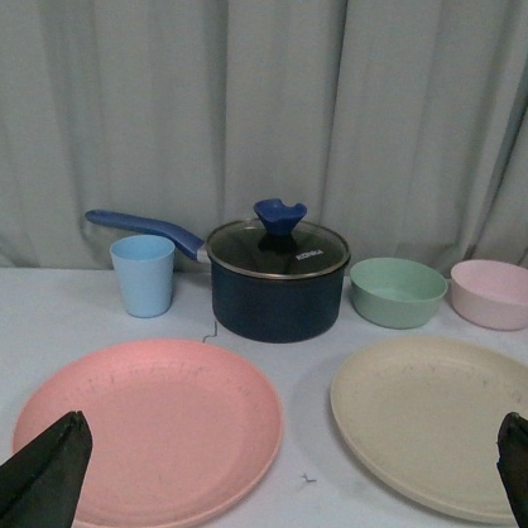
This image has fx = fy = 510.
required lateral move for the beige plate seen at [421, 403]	right
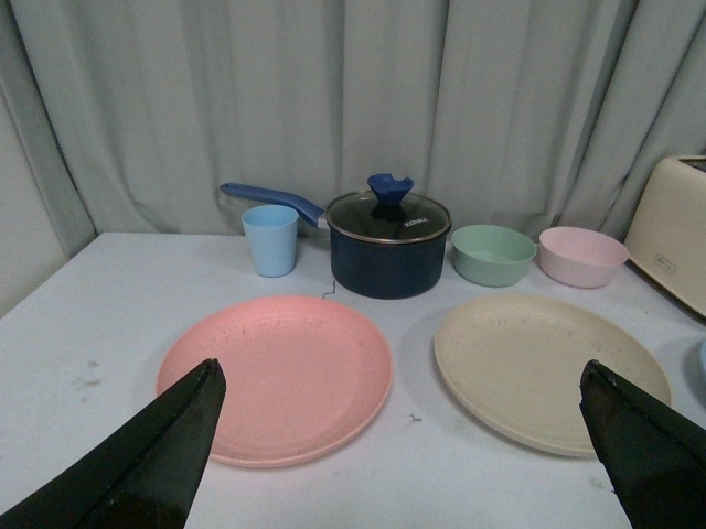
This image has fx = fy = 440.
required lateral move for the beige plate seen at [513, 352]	right
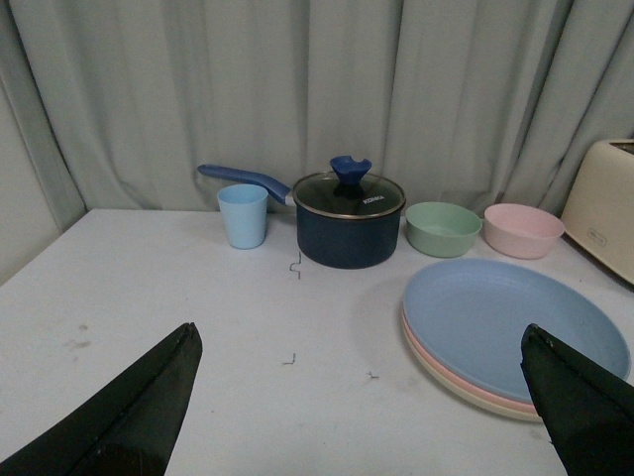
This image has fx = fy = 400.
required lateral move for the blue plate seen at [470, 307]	right
